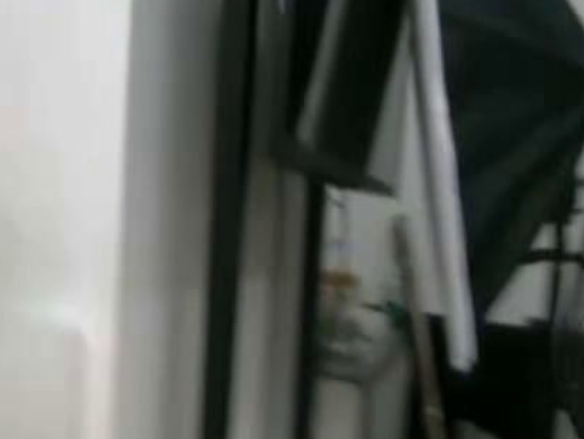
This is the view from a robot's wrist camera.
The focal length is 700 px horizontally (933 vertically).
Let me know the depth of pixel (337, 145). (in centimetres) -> About 107.5 cm.
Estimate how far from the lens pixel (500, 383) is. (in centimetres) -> Approximately 255.7 cm.
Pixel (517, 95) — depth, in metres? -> Pixel (517, 95) sits about 1.300 m away.
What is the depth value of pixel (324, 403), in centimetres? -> That's 186.4 cm.
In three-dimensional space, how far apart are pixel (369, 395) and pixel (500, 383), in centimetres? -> About 84.2 cm, straight-line.
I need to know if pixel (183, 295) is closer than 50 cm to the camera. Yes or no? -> no
